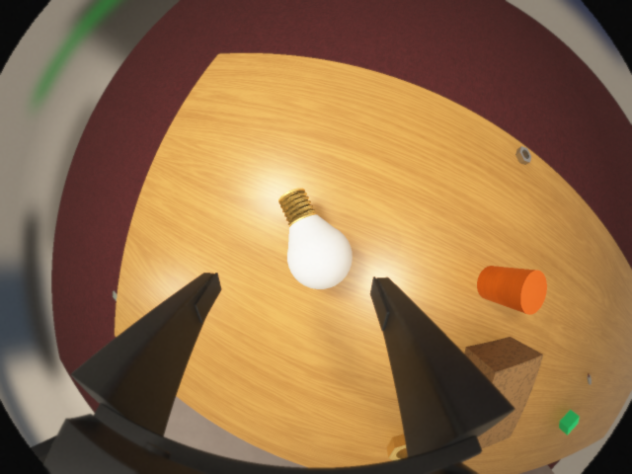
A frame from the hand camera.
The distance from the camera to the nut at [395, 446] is 161 millimetres.
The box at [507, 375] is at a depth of 112 millimetres.
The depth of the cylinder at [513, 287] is 121 millimetres.
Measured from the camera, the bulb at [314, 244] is 156 millimetres away.
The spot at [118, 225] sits 1402 millimetres from the camera.
